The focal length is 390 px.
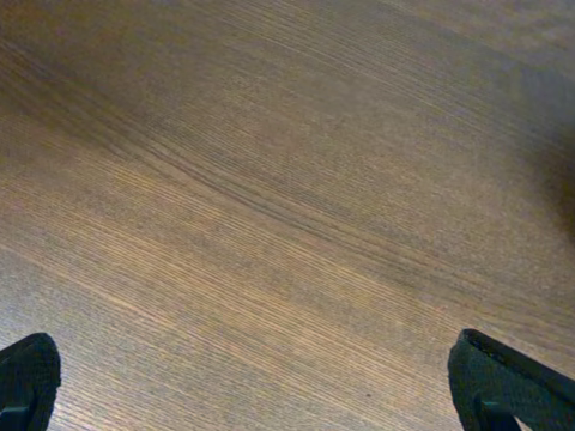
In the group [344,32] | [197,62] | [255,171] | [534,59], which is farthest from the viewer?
[534,59]

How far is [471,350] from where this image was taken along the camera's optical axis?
0.09 metres

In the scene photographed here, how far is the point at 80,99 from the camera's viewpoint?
12.52 inches

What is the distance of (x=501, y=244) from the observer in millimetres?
336

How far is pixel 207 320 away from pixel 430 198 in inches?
8.29

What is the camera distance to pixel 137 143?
0.31 meters

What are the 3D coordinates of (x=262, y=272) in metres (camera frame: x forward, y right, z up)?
(0.295, -0.019, -0.043)

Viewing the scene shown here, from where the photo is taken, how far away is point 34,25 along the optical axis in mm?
335

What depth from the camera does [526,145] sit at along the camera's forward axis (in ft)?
1.24

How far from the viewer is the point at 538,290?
0.33 m

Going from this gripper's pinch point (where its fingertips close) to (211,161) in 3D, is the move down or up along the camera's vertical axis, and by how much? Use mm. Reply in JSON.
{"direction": "up", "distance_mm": 79}

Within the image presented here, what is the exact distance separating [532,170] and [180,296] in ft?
1.08

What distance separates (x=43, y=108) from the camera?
0.31 meters

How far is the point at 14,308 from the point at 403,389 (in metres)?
0.28

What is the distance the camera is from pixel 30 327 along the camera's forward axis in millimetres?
255

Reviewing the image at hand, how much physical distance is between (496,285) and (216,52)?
0.32 metres

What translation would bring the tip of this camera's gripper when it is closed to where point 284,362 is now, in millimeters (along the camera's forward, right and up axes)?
(181, 5, -70)

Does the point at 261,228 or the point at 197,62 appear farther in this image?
the point at 197,62

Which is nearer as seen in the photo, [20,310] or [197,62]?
[20,310]

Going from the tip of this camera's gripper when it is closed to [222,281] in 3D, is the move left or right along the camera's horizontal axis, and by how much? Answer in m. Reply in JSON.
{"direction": "left", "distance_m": 0.042}

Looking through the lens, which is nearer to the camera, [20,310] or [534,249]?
[20,310]

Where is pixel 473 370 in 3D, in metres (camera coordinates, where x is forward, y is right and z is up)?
(0.089, 0.041, -0.034)

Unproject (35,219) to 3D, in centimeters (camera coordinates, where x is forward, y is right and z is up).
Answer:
(27.9, -19.0, -0.3)

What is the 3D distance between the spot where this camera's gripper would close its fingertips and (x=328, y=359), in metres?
0.20

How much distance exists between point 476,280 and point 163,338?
0.25 m

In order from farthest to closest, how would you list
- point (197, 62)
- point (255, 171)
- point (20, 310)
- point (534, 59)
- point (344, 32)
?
point (534, 59), point (344, 32), point (197, 62), point (255, 171), point (20, 310)

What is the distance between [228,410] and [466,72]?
0.38 metres
